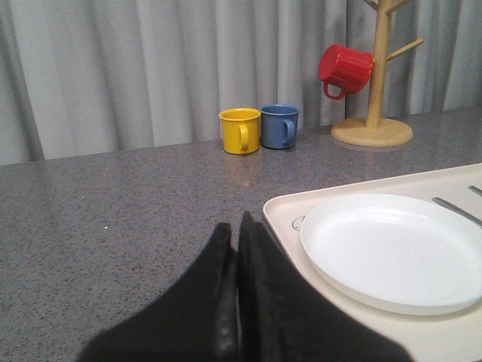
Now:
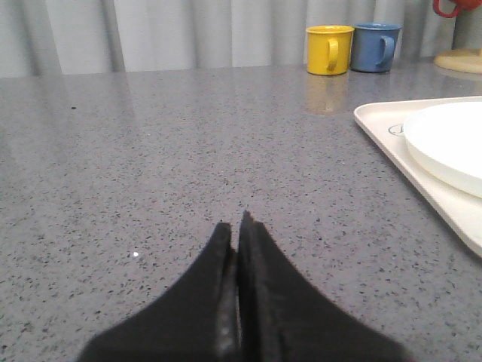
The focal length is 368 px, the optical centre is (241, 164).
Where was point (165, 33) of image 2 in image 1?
[84, 121]
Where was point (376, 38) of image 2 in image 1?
[279, 121]
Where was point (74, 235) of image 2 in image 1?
out of view
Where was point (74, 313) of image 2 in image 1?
out of view
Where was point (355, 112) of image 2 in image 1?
[264, 208]
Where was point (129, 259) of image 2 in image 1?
out of view
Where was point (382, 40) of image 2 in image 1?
[285, 123]
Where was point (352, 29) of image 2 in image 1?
[258, 113]
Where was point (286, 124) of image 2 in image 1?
[206, 223]
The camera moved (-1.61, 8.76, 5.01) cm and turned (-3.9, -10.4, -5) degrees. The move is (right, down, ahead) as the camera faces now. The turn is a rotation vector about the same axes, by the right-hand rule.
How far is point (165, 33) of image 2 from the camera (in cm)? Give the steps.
Same point in image 1: (84, 121)
Lens distortion: small
With the camera's turn undone = (84, 121) rotated by (3.9, 10.4, 5) degrees = (162, 88)
Shift in y = 88 − 33 = 55 px
Pixels from centre = 88 − 164 = -76 px
Depth = (focal length × move down − pixels from centre × move ahead) ÷ shift = (368 × 8.76 − (-76) × 5.01) ÷ 55 = (3223.68 − (-380.76)) ÷ 55 = 3604.44 ÷ 55 = 65.5 cm
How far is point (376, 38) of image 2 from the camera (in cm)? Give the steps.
Same point in image 1: (279, 121)
Lens distortion: small
With the camera's turn undone = (279, 121) rotated by (3.9, 10.4, 5) degrees = (354, 100)
Shift in y = 100 − 38 = 62 px
Pixels from centre = 100 − 164 = -64 px
Depth = (focal length × move down − pixels from centre × move ahead) ÷ shift = (368 × 8.76 − (-64) × 5.01) ÷ 62 = (3223.68 − (-320.64)) ÷ 62 = 3544.32 ÷ 62 = 57.2 cm
